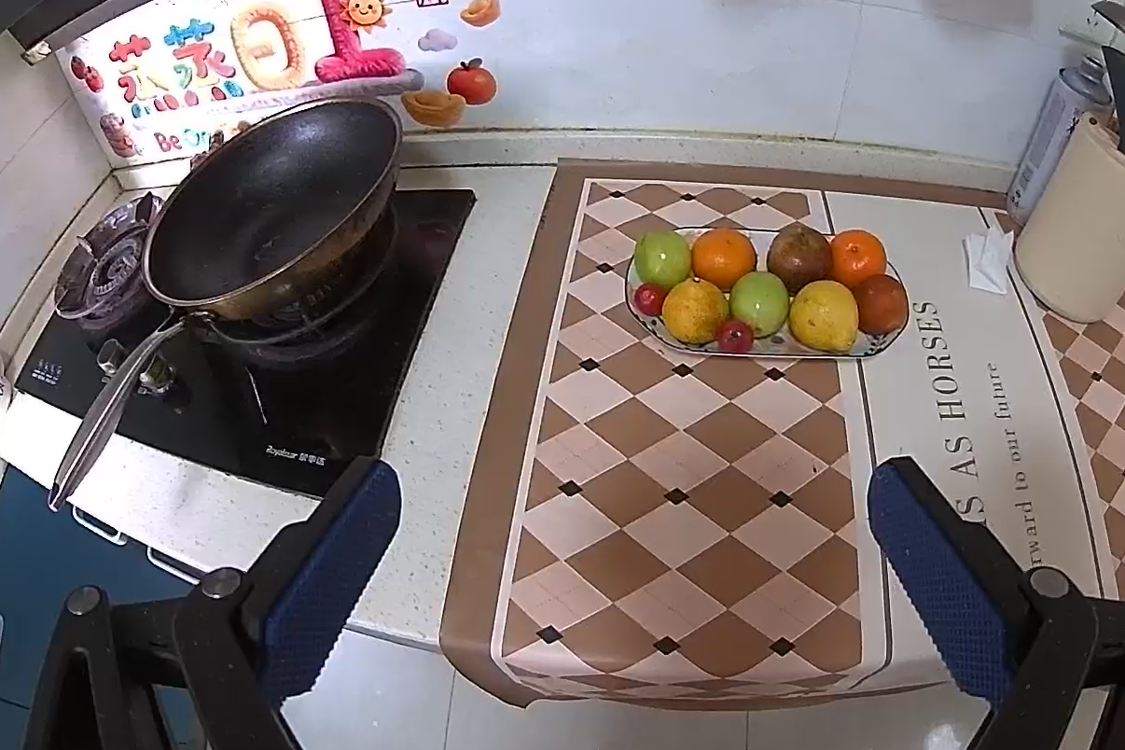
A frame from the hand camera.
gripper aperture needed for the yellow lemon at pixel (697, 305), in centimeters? 5.2 centimeters
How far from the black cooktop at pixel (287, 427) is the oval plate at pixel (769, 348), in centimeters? 46.2 centimeters
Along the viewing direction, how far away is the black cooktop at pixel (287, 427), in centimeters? 46.6 centimeters
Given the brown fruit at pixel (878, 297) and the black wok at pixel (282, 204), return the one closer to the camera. the brown fruit
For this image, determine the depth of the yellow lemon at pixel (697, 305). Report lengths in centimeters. 48.5 centimeters
